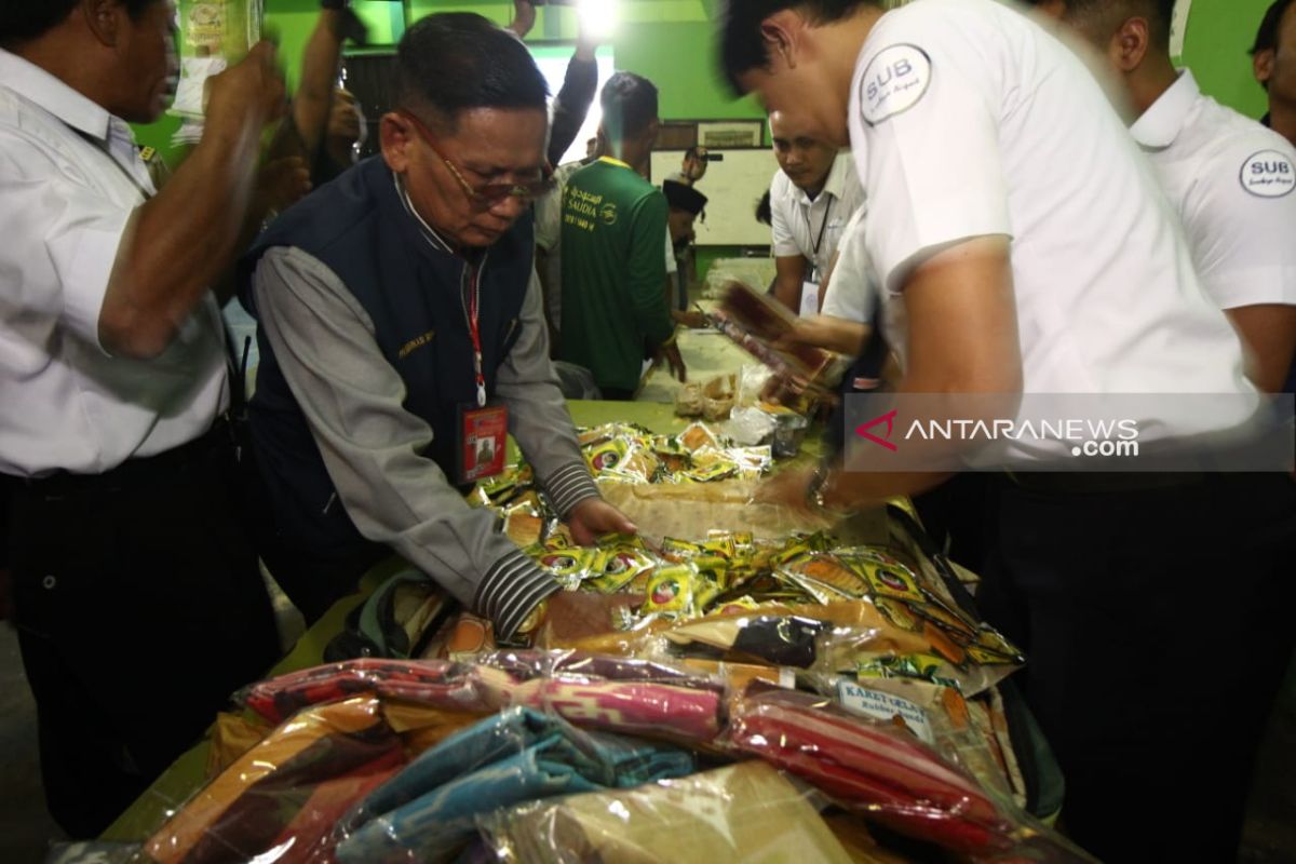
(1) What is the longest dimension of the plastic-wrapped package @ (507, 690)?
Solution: 34.1 cm
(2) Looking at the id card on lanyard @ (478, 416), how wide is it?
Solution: 6.2 cm
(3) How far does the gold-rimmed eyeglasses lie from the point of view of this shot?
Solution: 98.5 cm
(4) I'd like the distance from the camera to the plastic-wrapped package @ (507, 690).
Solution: 63.4 cm
